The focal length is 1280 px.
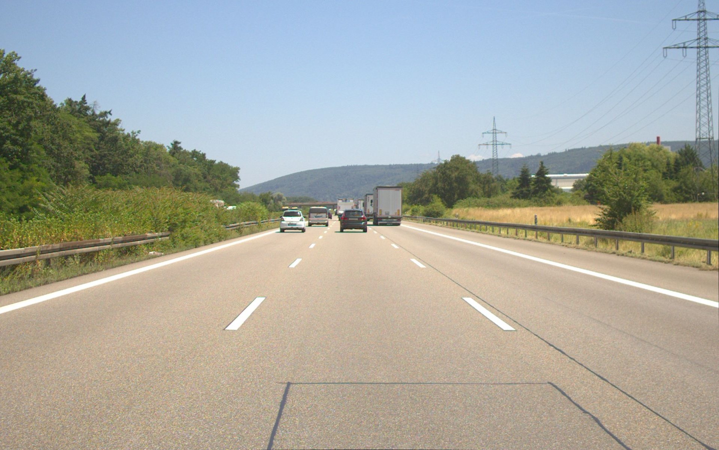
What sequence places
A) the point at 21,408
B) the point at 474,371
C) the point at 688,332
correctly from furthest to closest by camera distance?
1. the point at 688,332
2. the point at 474,371
3. the point at 21,408

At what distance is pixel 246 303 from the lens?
67.6ft

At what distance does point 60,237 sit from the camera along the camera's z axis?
1294 inches

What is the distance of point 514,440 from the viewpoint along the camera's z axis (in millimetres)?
8490

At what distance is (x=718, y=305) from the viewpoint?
20597 millimetres

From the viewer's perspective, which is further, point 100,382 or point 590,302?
point 590,302

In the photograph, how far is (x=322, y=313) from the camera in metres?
18.8

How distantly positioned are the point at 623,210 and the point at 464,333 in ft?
157

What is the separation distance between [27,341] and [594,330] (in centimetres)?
691

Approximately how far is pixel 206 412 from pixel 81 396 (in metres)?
1.32

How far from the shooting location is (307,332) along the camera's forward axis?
1593 cm

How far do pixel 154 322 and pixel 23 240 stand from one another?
10.3m

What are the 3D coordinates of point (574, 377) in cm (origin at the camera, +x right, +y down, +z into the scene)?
(199, 143, 1175)

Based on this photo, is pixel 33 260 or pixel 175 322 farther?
pixel 33 260

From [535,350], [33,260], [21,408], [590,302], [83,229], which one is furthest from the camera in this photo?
[83,229]

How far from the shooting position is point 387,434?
28.7 feet

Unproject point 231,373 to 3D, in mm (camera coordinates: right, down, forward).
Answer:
(-1163, 1413, 11924)

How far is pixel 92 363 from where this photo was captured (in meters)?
12.7

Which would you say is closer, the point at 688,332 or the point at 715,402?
the point at 715,402

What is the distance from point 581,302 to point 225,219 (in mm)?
38243

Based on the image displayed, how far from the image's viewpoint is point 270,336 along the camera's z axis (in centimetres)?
1545

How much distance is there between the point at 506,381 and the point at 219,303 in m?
9.66

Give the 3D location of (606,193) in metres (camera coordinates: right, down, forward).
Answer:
(12.29, -1.32, 63.30)
